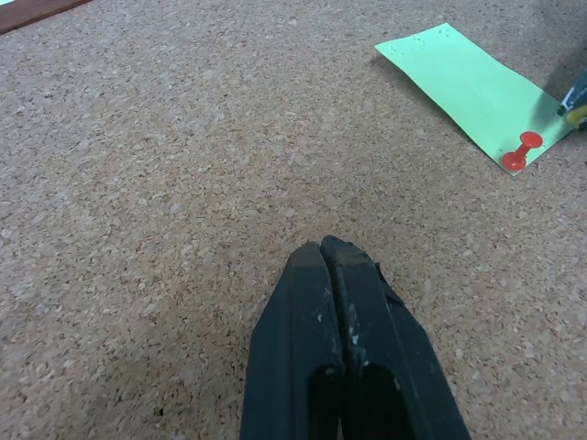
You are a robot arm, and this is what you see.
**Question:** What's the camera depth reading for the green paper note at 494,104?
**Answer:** 14.7 centimeters

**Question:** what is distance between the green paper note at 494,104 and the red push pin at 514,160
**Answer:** 3.4 centimeters

